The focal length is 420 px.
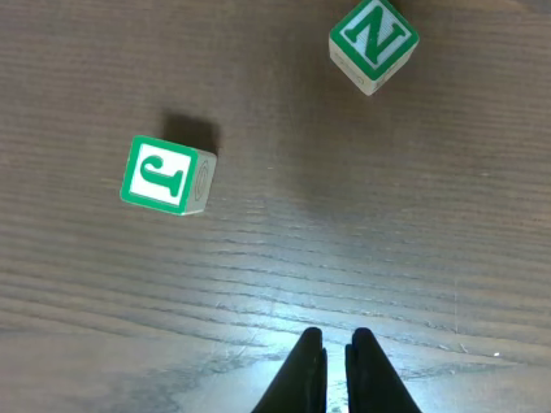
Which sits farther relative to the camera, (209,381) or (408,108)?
(209,381)

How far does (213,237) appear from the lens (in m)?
0.22

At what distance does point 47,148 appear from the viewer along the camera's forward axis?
23.4 cm

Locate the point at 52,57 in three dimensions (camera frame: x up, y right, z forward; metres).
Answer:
(0.076, -0.113, 0.231)

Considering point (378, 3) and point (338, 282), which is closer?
point (378, 3)

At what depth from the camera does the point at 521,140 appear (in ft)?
0.65

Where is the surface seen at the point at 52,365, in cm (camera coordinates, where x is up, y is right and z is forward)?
(-8.4, -11.6, 24.0)

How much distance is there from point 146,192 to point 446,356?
0.550ft

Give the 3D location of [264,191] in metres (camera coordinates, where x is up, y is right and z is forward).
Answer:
(0.008, -0.005, 0.219)

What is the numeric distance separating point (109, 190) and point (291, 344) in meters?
0.12

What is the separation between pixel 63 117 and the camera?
0.23 metres

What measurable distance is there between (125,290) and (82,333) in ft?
0.11

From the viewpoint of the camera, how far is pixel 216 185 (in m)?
0.22

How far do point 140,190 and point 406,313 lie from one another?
0.14 meters

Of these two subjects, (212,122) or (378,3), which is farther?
(212,122)

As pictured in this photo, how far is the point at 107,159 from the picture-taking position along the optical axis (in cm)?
23.0

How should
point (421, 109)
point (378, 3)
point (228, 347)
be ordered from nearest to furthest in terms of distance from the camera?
point (378, 3), point (421, 109), point (228, 347)

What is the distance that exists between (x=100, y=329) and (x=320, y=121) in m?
0.16

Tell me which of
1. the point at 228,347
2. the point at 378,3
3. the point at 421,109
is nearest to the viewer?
the point at 378,3

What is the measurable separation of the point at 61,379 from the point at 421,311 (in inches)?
7.60

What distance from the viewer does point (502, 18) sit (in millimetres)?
196

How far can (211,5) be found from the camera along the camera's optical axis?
0.22 metres

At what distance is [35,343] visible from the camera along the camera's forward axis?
0.24 metres
